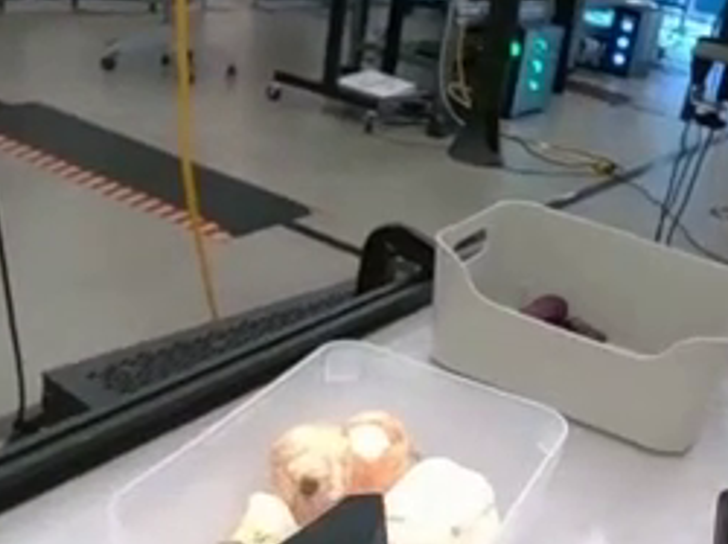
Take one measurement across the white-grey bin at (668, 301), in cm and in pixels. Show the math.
True span ≈ 18.4 cm
Edge pixels: (435, 271), (727, 371)
Apparent span = √((727 − 435)² + (371 − 271)²) = 309 px
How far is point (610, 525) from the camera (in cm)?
49.1
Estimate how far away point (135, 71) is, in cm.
457.8
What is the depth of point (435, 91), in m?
4.23
